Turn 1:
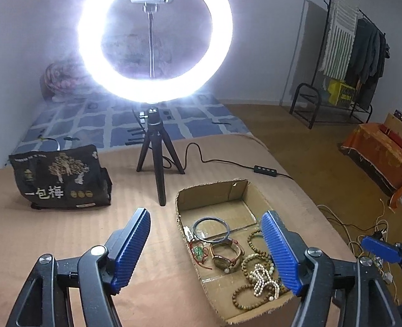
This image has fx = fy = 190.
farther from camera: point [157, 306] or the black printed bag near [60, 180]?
the black printed bag near [60, 180]
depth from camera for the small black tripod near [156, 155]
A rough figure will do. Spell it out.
forty centimetres
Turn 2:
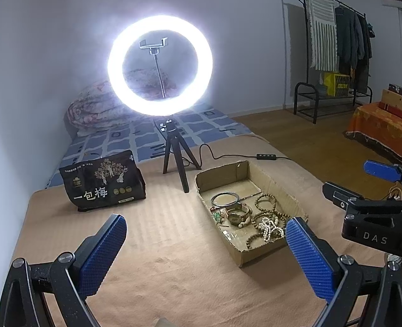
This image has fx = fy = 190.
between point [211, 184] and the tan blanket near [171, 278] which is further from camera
point [211, 184]
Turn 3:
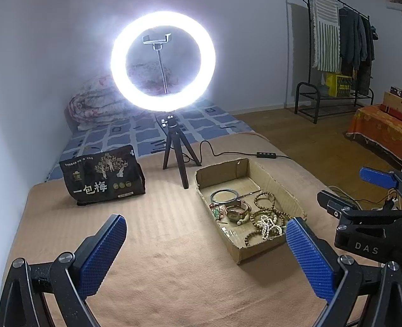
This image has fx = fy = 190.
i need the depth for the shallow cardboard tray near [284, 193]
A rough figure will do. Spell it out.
forty-two centimetres
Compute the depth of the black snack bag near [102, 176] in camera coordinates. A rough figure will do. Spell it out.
fifty centimetres
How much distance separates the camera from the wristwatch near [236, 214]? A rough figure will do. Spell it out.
forty-two centimetres
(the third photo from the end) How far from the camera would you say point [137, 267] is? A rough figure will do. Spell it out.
thirty centimetres
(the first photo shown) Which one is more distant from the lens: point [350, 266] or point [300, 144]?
point [300, 144]
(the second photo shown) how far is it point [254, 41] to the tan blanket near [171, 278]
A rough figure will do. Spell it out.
two hundred eight centimetres
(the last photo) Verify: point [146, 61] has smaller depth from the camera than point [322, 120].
yes
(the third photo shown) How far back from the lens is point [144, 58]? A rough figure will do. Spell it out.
one hundred thirty-seven centimetres
